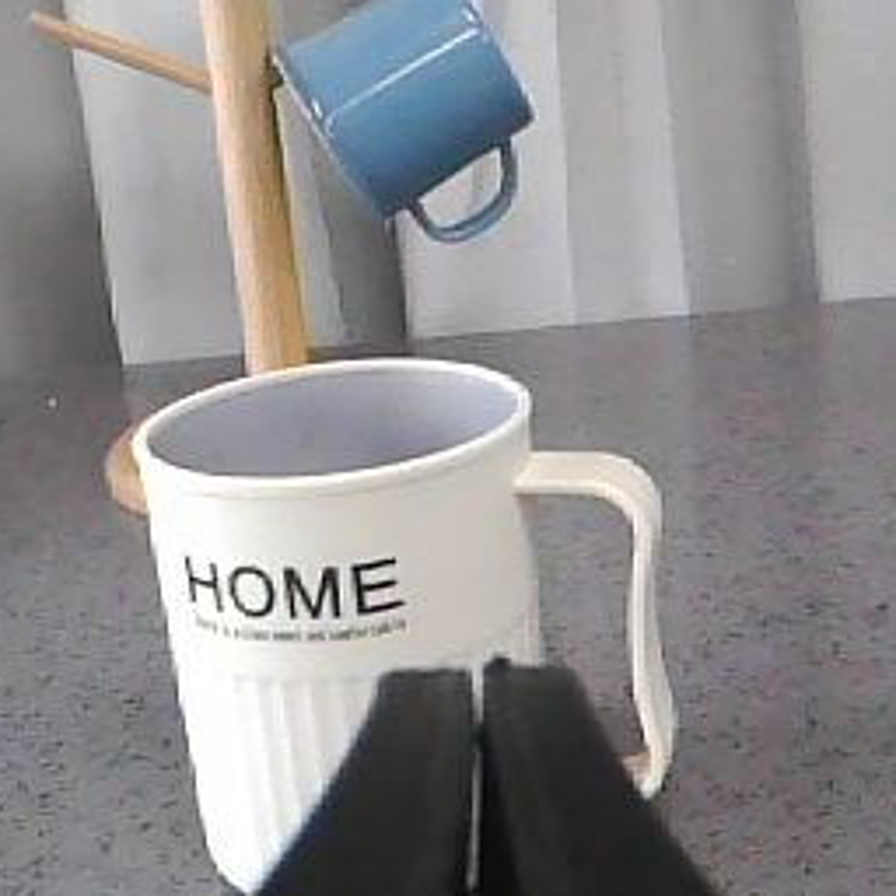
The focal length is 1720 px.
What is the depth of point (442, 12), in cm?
58.9
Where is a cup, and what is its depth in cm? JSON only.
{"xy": [407, 92], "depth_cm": 58.3}
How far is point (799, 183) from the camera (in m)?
0.77
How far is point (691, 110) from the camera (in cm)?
75.6
